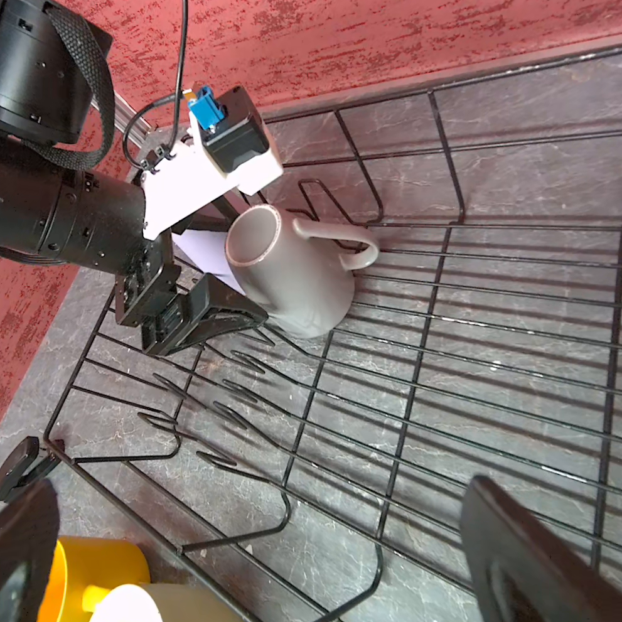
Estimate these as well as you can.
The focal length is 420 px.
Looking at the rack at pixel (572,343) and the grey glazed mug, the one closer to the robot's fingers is the grey glazed mug.
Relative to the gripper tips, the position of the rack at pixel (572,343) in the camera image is higher.
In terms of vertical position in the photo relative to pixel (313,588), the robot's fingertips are further up.
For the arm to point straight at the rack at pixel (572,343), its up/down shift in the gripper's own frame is 3.3 inches down.
